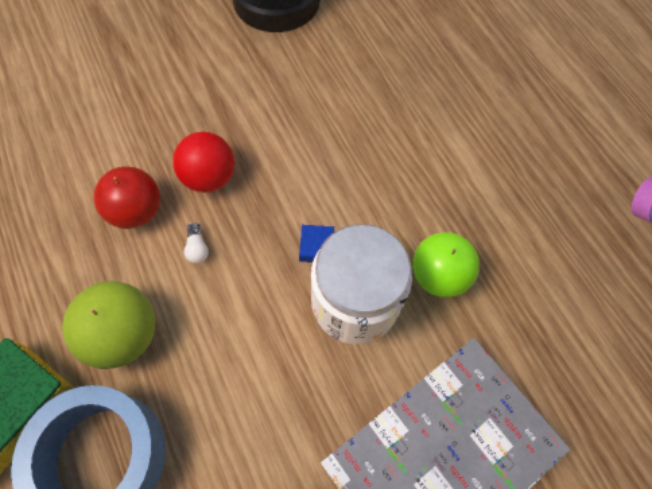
The ball located at x=204, y=162 and the jar located at x=360, y=283 are 20.1 centimeters apart.
Going straight from the point at x=127, y=478 to the point at x=278, y=416 covers 13.0 centimeters.
The camera is separated from the ball located at x=204, y=162 by 53.2 centimeters.
Measured point to point, the point at x=116, y=445 and the point at x=554, y=163 are 51.6 centimeters apart.
